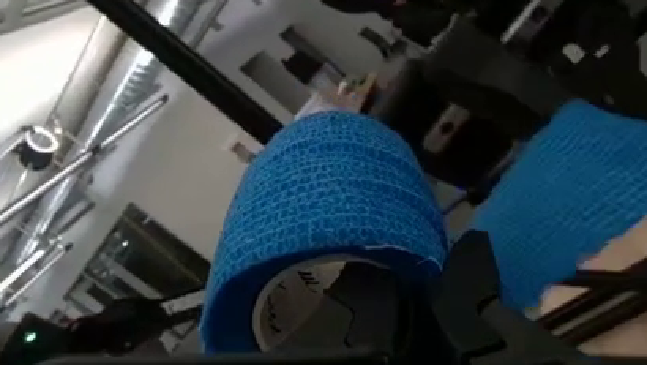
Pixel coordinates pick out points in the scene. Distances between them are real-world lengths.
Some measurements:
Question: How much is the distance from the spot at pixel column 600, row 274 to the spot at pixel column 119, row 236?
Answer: Around 5.46 meters.

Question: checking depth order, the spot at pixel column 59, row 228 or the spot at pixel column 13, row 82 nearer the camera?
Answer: The spot at pixel column 13, row 82.

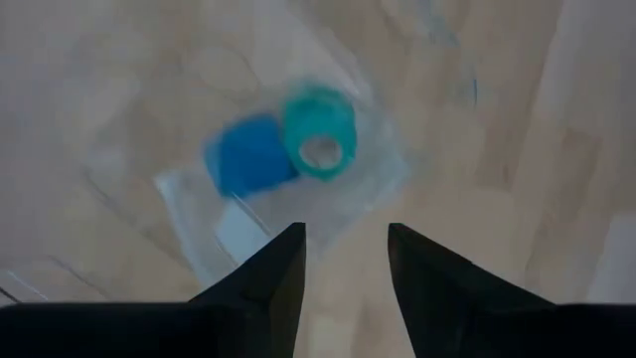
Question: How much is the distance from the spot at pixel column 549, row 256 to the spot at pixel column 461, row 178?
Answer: Around 0.13 meters.

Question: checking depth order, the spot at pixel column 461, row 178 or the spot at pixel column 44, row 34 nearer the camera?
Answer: The spot at pixel column 44, row 34.

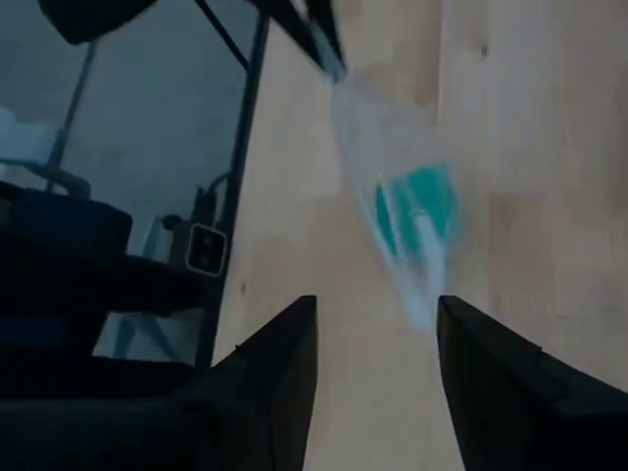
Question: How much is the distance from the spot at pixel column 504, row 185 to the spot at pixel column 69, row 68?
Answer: Around 2.74 meters.

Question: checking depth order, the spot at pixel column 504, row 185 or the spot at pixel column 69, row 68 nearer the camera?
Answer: The spot at pixel column 504, row 185.

